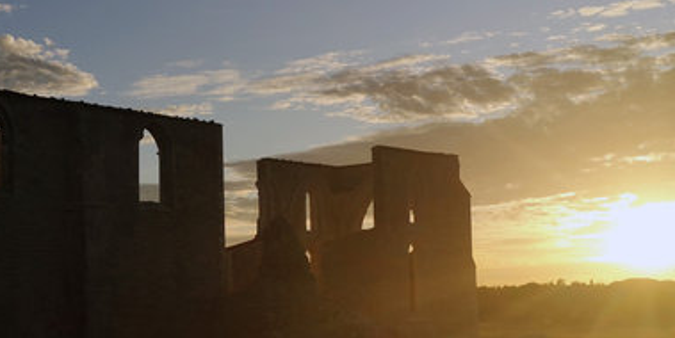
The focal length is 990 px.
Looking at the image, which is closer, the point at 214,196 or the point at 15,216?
the point at 15,216

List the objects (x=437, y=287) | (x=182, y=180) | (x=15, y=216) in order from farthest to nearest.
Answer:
(x=437, y=287), (x=182, y=180), (x=15, y=216)

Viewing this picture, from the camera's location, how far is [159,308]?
26.5m

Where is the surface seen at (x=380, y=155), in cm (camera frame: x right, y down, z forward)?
(143, -45, 3464)

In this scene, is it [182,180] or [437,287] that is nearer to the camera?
[182,180]

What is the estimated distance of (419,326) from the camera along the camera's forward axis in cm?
3271

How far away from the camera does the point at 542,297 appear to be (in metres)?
56.3

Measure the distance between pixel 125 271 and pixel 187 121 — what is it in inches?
200

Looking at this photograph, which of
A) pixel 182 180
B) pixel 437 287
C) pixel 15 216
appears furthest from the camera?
pixel 437 287

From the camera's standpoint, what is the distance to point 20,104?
23915mm

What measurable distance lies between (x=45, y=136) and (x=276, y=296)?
789 cm

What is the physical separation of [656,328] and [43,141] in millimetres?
34527

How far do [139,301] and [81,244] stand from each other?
2572 millimetres

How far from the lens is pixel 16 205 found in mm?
23459

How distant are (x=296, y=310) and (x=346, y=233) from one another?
33.2ft

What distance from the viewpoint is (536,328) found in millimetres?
47785

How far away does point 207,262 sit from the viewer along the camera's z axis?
92.6 feet

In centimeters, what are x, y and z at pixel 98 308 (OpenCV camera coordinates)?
(-606, 357, 2454)

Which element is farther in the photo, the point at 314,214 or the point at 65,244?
the point at 314,214

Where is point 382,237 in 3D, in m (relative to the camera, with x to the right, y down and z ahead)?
(1.50, 2.38, 34.76)

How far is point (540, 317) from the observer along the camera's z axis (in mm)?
53469

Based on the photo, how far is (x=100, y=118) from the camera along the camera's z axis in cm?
2549

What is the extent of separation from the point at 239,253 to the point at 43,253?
10838mm
